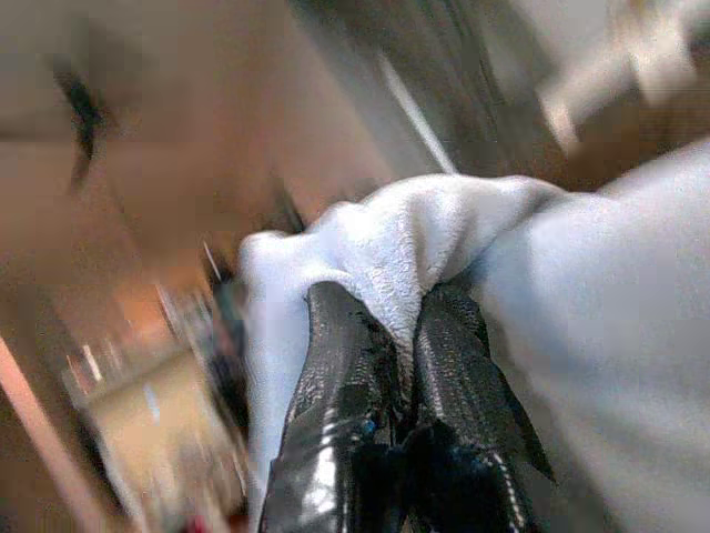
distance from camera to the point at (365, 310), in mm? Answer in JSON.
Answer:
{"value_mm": 80}
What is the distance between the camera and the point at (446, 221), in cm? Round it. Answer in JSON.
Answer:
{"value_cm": 9}
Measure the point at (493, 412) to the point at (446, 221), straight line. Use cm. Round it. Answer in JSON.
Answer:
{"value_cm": 4}
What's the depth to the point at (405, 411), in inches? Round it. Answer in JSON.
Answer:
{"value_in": 3}
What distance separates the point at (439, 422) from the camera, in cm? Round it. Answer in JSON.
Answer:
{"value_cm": 6}
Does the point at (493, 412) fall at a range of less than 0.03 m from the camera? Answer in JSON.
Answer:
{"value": false}
